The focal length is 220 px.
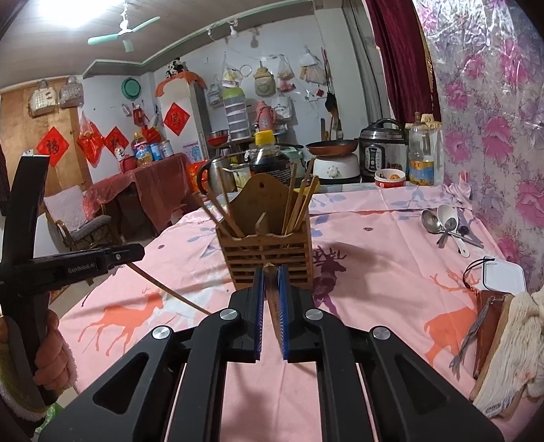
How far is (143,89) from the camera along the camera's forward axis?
241.0 cm

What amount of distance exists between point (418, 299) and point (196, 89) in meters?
2.88

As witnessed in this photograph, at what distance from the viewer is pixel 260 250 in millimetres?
339

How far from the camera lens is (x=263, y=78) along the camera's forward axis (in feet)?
7.03

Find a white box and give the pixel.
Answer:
(504, 277)

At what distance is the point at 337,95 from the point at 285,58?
78.4 cm

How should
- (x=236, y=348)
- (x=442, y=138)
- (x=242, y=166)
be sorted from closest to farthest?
1. (x=236, y=348)
2. (x=442, y=138)
3. (x=242, y=166)

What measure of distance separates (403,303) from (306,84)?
2.51 m

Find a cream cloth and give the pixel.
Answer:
[518, 344]

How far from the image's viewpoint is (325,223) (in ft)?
1.81

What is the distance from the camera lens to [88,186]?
179.8 cm

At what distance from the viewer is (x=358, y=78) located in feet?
5.87

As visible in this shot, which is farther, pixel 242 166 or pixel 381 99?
pixel 381 99

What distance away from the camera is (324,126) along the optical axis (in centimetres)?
228.9

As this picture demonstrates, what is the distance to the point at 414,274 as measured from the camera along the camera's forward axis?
1.029ft

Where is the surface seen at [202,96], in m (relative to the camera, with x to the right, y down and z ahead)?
(-0.901, -1.600, 2.353)

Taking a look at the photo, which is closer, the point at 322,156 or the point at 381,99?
the point at 322,156

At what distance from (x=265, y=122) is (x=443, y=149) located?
185.1 centimetres

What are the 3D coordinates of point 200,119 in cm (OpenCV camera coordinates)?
(-88.5, -125.8, 237.3)
